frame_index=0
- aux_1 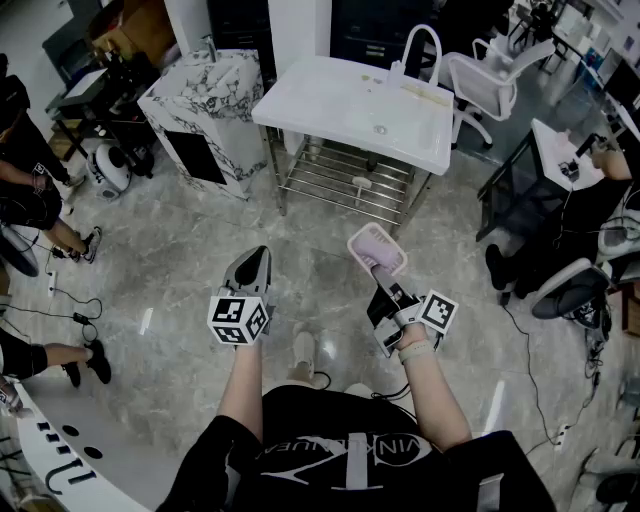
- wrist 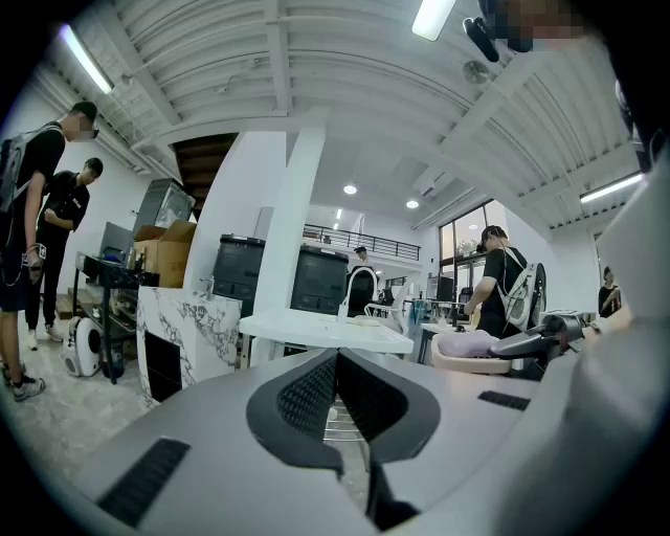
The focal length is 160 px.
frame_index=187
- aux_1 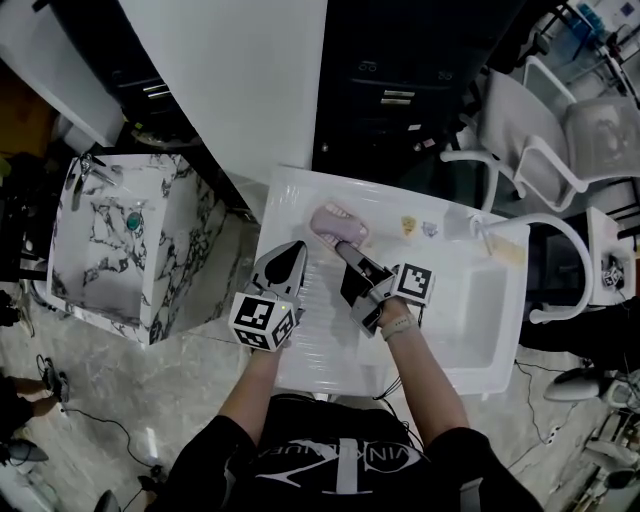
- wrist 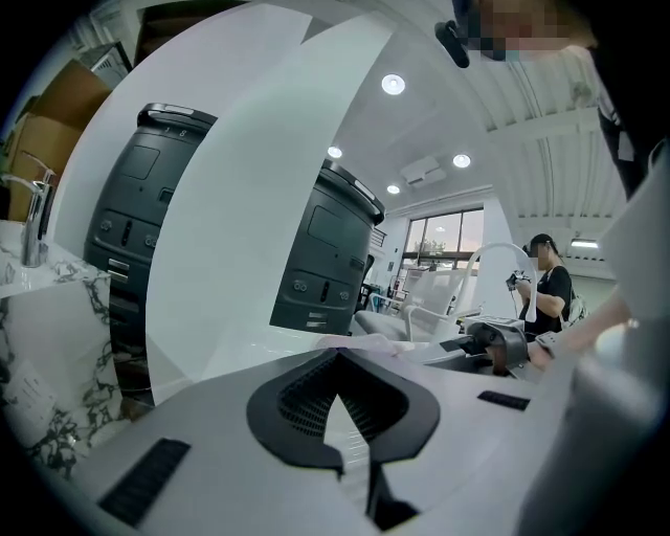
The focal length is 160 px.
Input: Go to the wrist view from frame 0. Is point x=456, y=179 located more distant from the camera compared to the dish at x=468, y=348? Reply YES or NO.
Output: YES
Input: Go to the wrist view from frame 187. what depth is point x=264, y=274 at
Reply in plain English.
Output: As far as I can tell, point x=264, y=274 is 0.23 metres from the camera.
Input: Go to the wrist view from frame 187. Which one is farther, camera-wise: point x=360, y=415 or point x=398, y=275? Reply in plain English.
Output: Given point x=360, y=415 and point x=398, y=275, the farther one from the lens is point x=398, y=275.
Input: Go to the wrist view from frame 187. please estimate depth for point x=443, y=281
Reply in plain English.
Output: Relative to the camera, point x=443, y=281 sits at a depth of 0.95 metres.
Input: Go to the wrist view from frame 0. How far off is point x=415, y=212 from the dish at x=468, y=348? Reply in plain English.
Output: The actual distance between the dish at x=468, y=348 and point x=415, y=212 is close to 7.95 metres.
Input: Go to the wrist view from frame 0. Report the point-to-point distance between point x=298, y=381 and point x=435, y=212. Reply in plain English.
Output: Going straight from point x=298, y=381 to point x=435, y=212 covers 7.56 metres.
